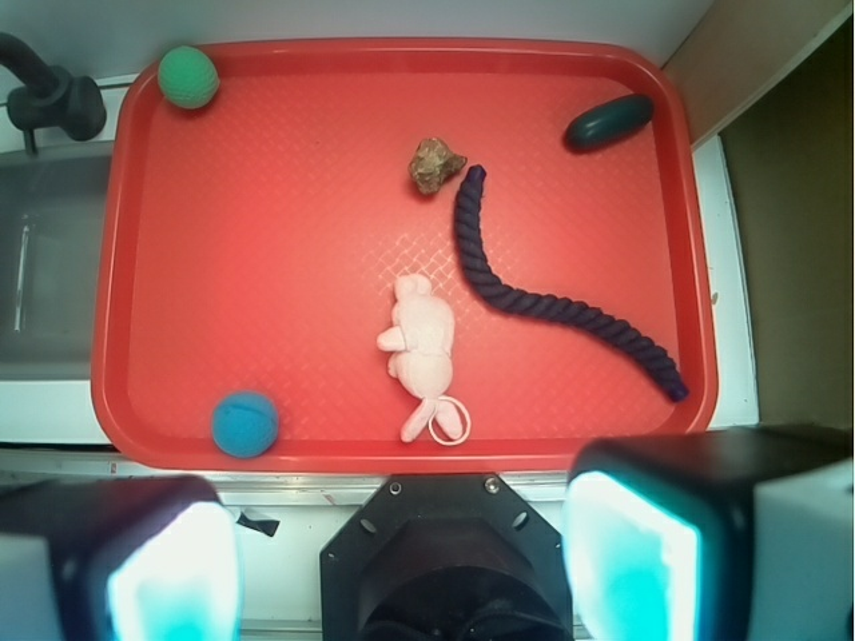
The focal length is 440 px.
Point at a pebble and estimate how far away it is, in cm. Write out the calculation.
Pixel: (609, 123)
Edges: (601, 105), (617, 140)
Apparent size = √((617 - 601)² + (140 - 105)²) = 38 px
Real size ≈ 2.7 cm
Distance from the camera = focal length × real size / apparent size = 440 × 2.7 / 38 = 31.3 cm
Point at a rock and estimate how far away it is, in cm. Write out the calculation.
Pixel: (433, 163)
Edges: (414, 183), (449, 148)
Apparent size = √((449 - 414)² + (183 - 148)²) = 49 px
Real size ≈ 3.1 cm
Distance from the camera = focal length × real size / apparent size = 440 × 3.1 / 49 = 27.8 cm
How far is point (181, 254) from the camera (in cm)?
30.5
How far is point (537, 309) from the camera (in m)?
0.289
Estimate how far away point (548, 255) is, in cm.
30.2
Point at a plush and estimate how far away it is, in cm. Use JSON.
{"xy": [426, 343], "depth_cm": 26.3}
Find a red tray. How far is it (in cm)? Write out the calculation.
Pixel: (267, 202)
Edges: (102, 257), (703, 257)
Apparent size = 703 - 102 = 601 px
Real size ≈ 41.1 cm
Distance from the camera = focal length × real size / apparent size = 440 × 41.1 / 601 = 30.1 cm
